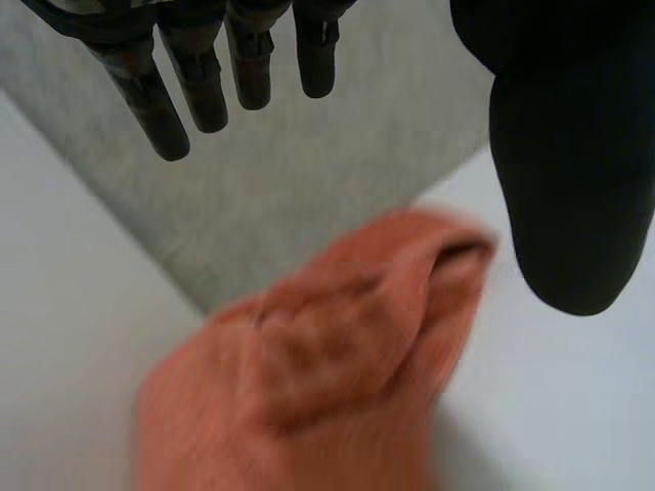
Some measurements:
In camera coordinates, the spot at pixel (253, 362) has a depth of 260 mm.
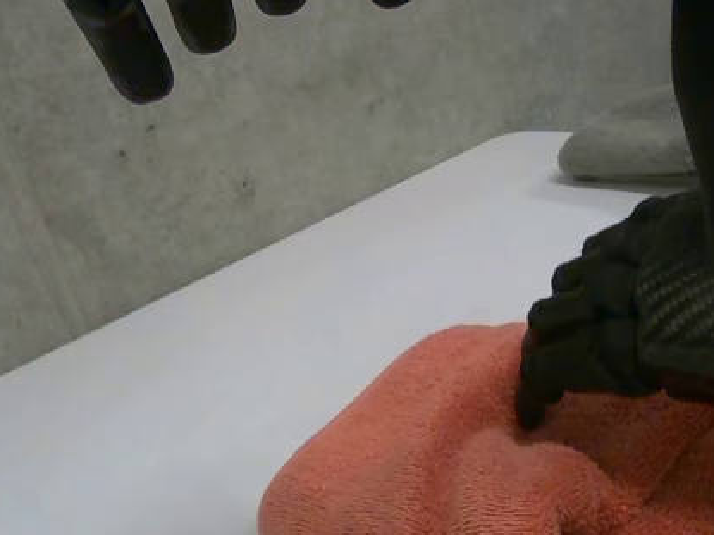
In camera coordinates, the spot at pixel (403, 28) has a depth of 859 mm.
